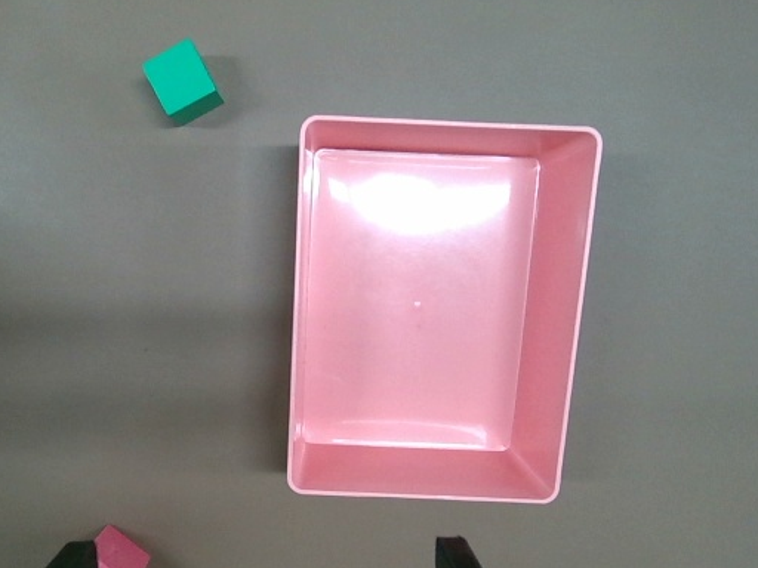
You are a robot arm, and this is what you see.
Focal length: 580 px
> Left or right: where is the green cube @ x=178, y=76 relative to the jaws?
left
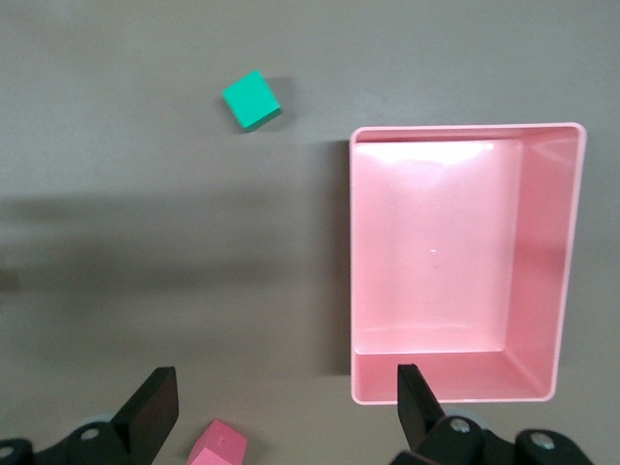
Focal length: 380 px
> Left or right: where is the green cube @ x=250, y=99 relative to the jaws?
left
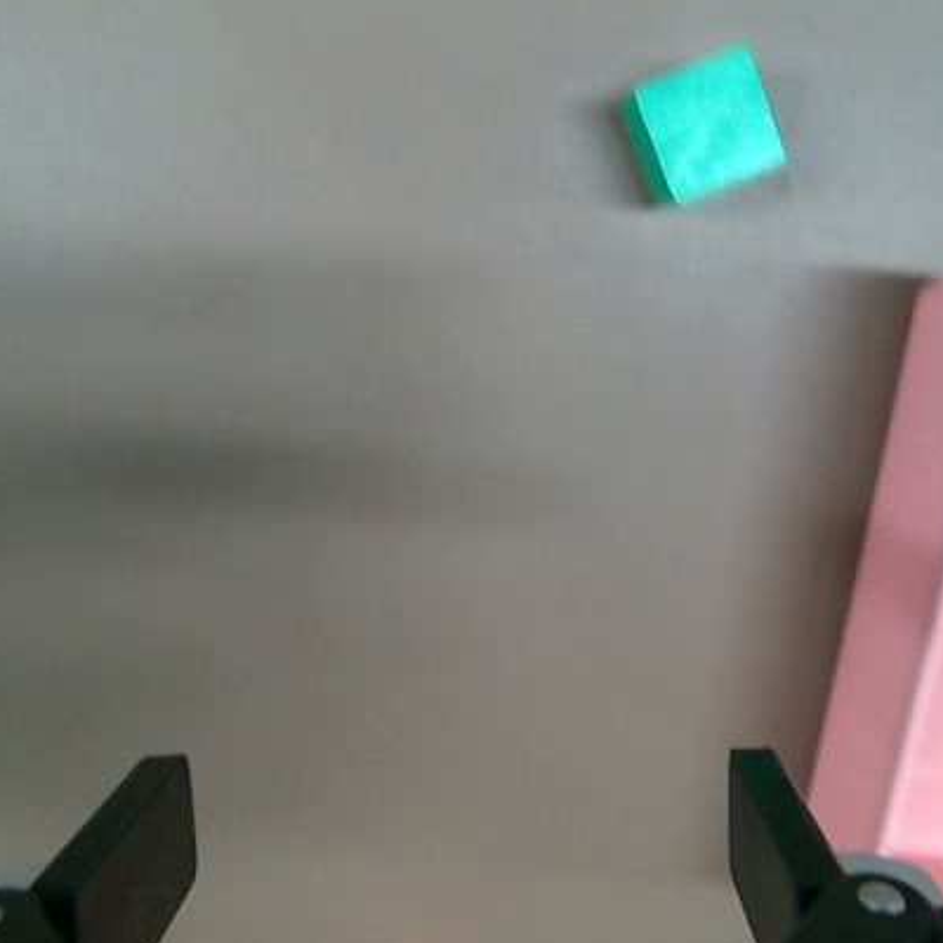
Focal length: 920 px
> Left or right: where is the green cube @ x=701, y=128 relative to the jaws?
right
